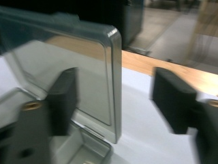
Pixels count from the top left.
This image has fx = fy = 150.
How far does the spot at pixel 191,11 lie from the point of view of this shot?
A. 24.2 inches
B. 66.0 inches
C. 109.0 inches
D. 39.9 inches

C

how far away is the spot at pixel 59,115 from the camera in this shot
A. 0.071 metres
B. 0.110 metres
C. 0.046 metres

A

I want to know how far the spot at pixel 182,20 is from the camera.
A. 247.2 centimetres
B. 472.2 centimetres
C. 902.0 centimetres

A

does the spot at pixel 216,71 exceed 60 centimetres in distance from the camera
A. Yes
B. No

A

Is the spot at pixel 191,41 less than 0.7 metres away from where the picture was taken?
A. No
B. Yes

A

